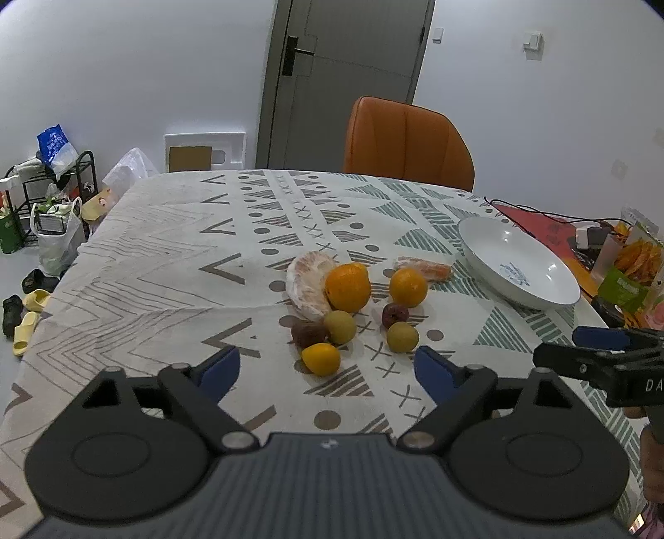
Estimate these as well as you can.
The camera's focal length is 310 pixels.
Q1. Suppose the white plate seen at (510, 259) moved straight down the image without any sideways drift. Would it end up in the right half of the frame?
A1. yes

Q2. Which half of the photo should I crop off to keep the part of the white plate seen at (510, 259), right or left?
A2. left

